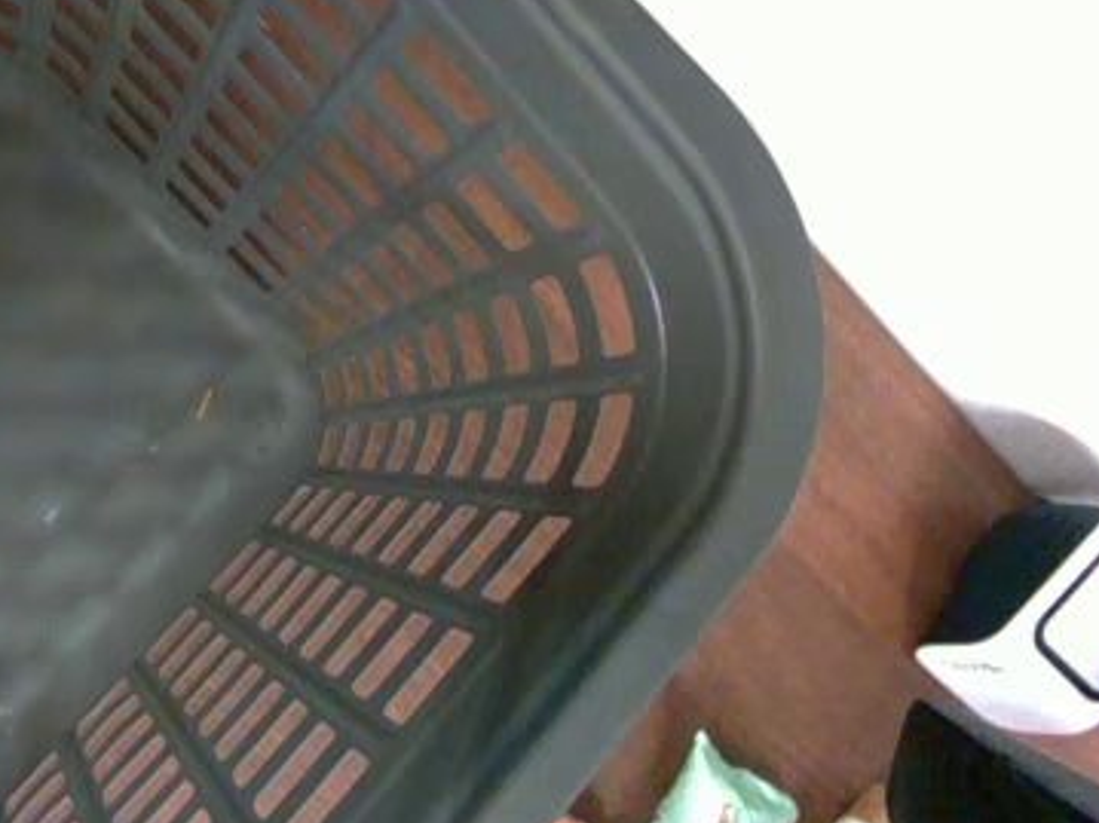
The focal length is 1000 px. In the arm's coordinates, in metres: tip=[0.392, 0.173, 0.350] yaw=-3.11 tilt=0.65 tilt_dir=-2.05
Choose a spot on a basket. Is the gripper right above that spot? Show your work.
Basket: pixel (120, 298)
Where the gripper would land: (118, 567)
Error right in the picture ≈ -0.004 m
Error up in the picture ≈ 0.112 m
Picture right, in the arm's axes = (cos(yaw), sin(yaw)) = (cos(-3.11), sin(-3.11)) = (-1.000, -0.032)
Picture up, in the arm's axes = (-sin(yaw), cos(yaw)) = (0.032, -1.000)
Move = error right × picture right + error up × picture up = -0.004 × (-1.000, -0.032) + 0.112 × (0.032, -1.000) = (0.008, -0.112) m
Goal = tip + move = (0.392, 0.173) + (0.008, -0.112) = (0.400, 0.061) m
Distance to move = √(0.008² + (-0.112)²) = 0.112 m
Lined up (within 0.02 m)? 0.112 ≥ 0.02, so no
